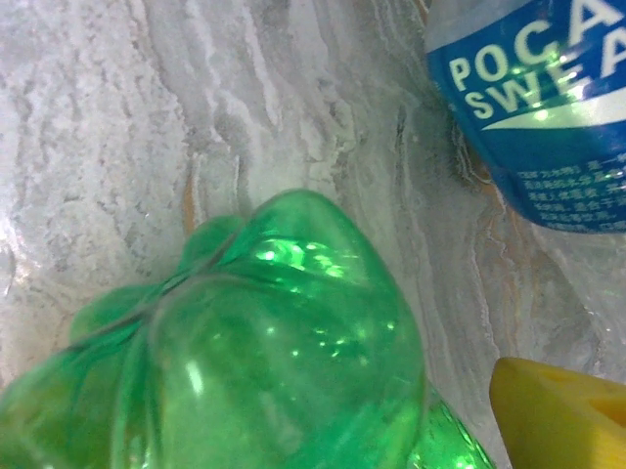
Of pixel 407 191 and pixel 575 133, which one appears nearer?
pixel 575 133

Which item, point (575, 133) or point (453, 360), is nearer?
point (575, 133)

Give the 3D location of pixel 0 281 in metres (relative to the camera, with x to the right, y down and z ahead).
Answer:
(-0.067, 0.010, 0.081)

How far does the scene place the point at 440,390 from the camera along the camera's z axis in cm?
11.8

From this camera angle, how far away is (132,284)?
88mm

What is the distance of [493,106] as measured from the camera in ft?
0.234

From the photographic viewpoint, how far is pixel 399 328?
104 mm

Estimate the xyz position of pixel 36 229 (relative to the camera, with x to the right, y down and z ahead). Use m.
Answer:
(-0.059, -0.001, 0.081)

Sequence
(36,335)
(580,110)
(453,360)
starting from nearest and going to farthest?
(580,110) → (36,335) → (453,360)

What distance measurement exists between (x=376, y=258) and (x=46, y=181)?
79 mm

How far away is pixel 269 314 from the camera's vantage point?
0.081 meters

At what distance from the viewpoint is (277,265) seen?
0.089 m

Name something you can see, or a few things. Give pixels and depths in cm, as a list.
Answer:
- blue-labelled bottle (548,108): 6.6 cm
- green bottle (285,362): 7.9 cm

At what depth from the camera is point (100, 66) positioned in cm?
7.9

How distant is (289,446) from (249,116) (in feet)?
0.235

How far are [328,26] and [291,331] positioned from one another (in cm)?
7.1

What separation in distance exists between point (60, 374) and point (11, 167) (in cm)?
4.4

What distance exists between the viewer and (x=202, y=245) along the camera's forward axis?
0.291 feet
